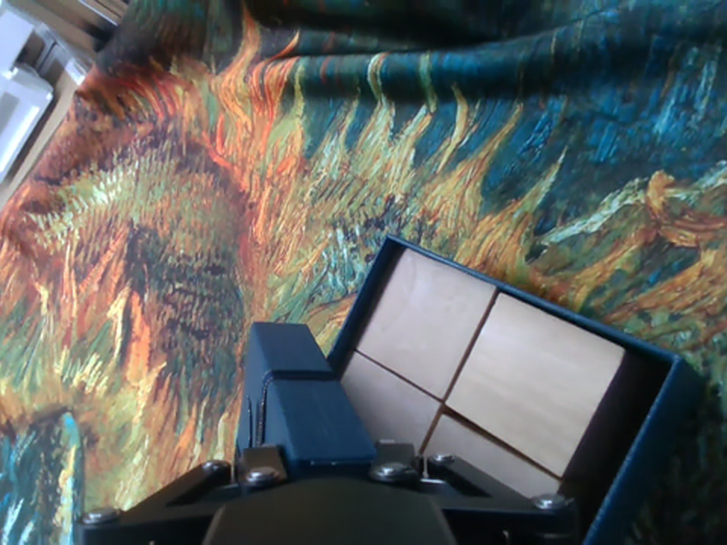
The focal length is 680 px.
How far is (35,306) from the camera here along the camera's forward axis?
607mm

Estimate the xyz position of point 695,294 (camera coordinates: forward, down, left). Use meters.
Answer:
(0.334, 0.010, -0.158)

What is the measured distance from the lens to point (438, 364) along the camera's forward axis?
325mm

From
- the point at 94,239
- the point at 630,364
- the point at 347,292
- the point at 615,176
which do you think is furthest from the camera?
the point at 94,239

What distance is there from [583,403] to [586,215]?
12.1cm

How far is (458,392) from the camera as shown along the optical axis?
12.49 inches

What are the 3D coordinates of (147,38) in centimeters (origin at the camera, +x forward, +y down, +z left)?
(54.1, -18.7, 17.2)

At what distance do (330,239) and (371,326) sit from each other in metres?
0.120

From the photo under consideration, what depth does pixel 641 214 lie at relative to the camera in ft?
1.167

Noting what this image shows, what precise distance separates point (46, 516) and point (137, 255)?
0.218 m

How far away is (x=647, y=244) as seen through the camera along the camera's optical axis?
13.79 inches

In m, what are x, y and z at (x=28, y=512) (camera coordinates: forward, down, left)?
(0.548, 0.194, 0.271)

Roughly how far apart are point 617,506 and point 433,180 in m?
0.218

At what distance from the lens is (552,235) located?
14.84 inches

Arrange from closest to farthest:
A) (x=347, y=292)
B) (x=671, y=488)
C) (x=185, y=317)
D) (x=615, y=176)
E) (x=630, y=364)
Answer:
(x=630, y=364)
(x=671, y=488)
(x=615, y=176)
(x=347, y=292)
(x=185, y=317)

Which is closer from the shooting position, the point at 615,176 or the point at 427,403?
the point at 427,403

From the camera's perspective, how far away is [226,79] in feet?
1.776

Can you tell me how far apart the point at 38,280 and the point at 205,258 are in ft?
0.668

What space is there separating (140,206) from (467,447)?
0.373 m

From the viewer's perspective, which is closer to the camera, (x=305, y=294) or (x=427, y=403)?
(x=427, y=403)

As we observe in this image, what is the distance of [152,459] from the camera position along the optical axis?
1.613 ft

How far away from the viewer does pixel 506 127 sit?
40.8 centimetres

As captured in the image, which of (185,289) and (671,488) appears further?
(185,289)
